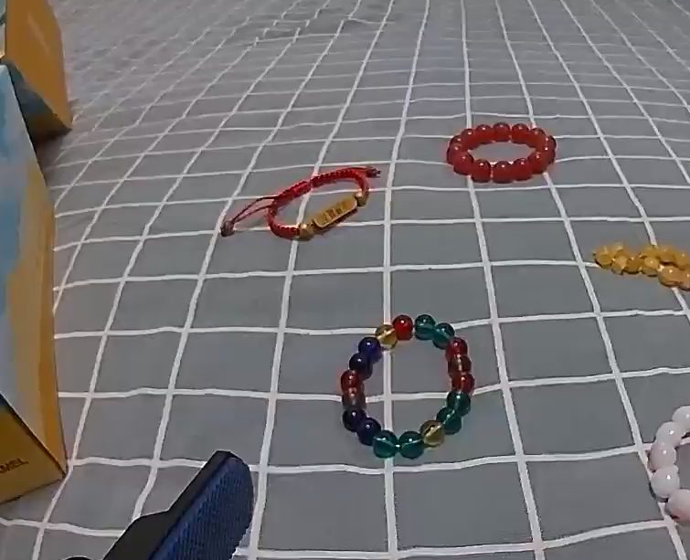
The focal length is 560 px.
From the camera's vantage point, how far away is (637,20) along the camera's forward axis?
2.108 ft

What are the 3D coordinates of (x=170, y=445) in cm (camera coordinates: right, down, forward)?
(-7.8, 6.8, 22.7)

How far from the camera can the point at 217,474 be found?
0.10 metres

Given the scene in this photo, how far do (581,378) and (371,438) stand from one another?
3.68 inches

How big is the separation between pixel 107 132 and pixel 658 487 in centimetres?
51.1

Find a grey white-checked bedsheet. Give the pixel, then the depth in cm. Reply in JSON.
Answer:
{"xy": [483, 6], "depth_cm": 69.2}

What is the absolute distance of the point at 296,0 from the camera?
78.0 centimetres

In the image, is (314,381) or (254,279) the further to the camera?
(254,279)

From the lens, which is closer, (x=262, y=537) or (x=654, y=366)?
(x=262, y=537)

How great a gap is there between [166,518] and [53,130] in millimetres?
520

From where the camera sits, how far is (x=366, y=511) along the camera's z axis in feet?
0.63

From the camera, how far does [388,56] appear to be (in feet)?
1.83

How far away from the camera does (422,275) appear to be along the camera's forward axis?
28.0cm

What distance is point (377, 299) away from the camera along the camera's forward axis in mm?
273

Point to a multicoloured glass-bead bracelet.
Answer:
(408, 387)

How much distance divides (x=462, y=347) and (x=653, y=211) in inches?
6.40

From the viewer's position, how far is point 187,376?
25.4 centimetres

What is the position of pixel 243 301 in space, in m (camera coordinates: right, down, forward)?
(-0.052, 0.010, 0.284)

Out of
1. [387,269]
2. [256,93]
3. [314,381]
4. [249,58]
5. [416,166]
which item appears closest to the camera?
[314,381]
